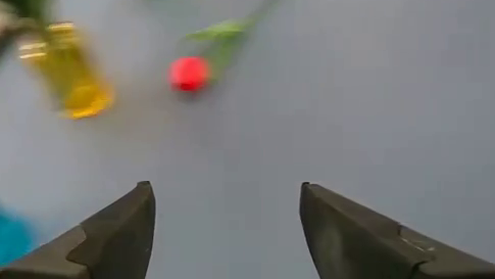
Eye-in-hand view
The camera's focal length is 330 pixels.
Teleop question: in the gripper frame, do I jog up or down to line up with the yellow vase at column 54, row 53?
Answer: Up.
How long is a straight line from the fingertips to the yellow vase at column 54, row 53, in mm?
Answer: 284 millimeters.
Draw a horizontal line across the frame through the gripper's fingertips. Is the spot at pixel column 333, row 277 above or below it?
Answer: Below.
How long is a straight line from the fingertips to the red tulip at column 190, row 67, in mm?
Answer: 293 millimeters.
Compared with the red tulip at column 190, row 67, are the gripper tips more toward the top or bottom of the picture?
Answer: Bottom.
